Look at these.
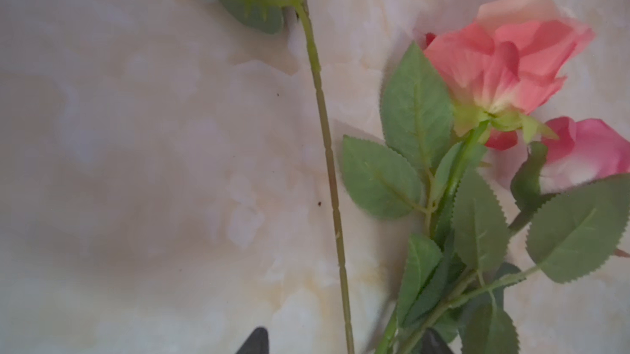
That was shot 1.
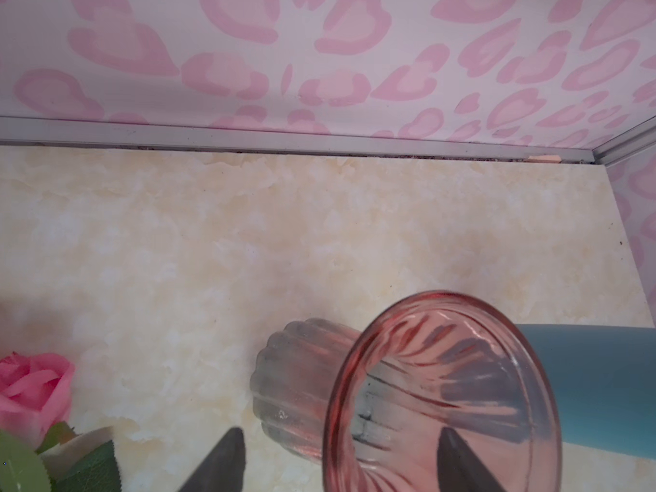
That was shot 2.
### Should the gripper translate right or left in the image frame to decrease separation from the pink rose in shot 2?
Left.

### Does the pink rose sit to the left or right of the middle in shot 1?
Right.

